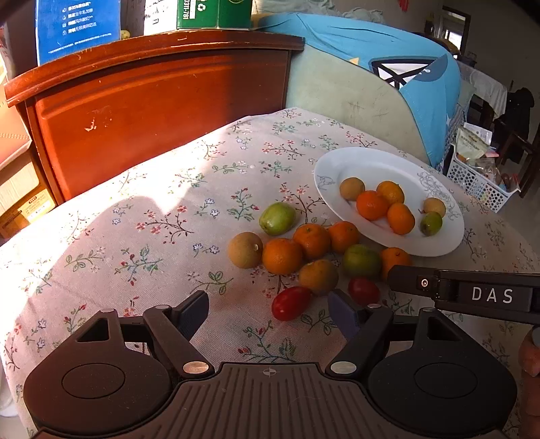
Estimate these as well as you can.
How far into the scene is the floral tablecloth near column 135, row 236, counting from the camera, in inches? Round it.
8 inches
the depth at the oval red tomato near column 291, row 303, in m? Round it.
0.16 metres
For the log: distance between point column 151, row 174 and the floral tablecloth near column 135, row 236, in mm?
106 millimetres
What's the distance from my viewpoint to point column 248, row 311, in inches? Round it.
7 inches
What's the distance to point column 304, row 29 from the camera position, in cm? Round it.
37 centimetres
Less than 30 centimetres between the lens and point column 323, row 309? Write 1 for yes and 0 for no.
1
